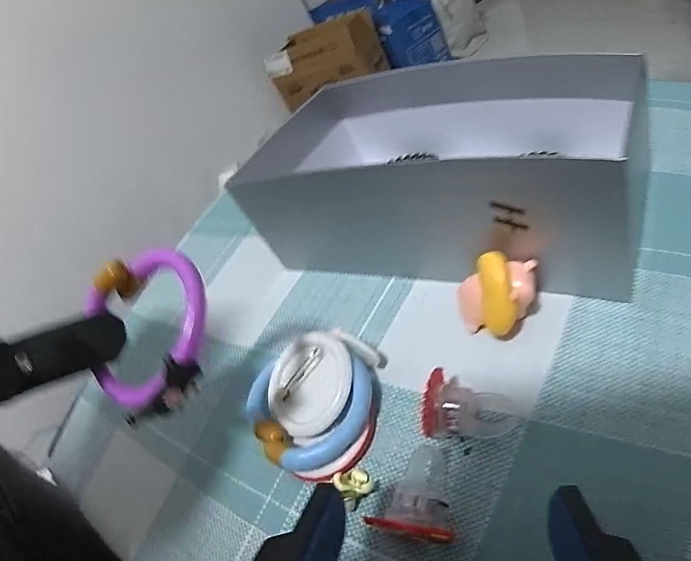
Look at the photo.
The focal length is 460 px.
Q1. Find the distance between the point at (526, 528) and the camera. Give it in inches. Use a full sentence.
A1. The range from the camera to the point at (526, 528) is 4.4 inches.

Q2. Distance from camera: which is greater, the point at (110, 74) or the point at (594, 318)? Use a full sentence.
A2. Depth comparison of the point at (110, 74) and the point at (594, 318): the farther is the point at (110, 74).

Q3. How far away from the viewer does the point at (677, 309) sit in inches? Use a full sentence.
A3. The point at (677, 309) lies at roughly 5.3 inches from the camera.

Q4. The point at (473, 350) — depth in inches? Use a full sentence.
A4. The depth at the point at (473, 350) is 6.6 inches.

